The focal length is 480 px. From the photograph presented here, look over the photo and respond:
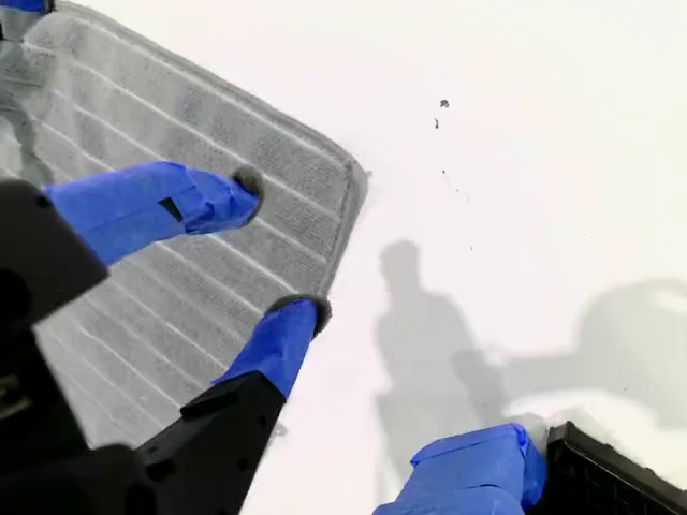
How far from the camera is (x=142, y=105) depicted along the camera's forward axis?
30.6 cm

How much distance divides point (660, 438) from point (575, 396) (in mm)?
34

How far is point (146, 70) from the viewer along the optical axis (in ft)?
0.986

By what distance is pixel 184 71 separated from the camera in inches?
11.23

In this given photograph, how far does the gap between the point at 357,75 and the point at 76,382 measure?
0.333 meters

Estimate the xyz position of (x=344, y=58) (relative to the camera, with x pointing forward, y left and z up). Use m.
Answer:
(0.235, 0.002, 0.096)

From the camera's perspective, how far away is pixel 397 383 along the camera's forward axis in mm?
250

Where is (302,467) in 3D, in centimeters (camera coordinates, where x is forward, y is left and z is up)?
(29.3, 2.7, -12.7)

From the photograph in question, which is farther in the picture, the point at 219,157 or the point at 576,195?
the point at 219,157

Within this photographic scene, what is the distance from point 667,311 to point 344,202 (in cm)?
14.5

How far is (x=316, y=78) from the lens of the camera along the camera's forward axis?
0.245 m

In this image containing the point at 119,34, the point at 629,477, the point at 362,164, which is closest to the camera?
the point at 629,477

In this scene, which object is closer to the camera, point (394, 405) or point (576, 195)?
point (576, 195)

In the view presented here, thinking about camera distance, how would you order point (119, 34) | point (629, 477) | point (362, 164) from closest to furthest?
point (629, 477) → point (362, 164) → point (119, 34)

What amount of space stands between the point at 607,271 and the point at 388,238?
0.314 ft

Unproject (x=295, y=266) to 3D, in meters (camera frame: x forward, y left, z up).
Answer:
(0.265, 0.028, -0.005)

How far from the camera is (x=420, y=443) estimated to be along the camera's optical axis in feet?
0.818

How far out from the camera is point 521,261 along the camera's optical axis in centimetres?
20.9

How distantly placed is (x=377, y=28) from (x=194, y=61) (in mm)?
119

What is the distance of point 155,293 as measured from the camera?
1.073 ft

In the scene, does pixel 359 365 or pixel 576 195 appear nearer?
pixel 576 195

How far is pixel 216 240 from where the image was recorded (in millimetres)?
292

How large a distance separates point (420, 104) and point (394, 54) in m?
0.026
